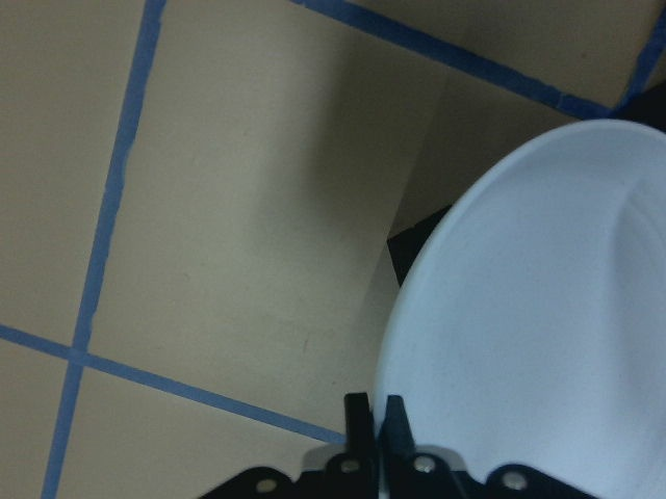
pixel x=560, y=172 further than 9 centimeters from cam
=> yes
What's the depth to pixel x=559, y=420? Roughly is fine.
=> ~24 centimeters
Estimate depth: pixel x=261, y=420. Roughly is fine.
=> ~31 centimeters
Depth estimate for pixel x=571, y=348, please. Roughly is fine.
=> ~23 centimeters
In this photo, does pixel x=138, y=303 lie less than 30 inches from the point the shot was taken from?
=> yes
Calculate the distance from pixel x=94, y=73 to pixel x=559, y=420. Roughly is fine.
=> ~29 centimeters
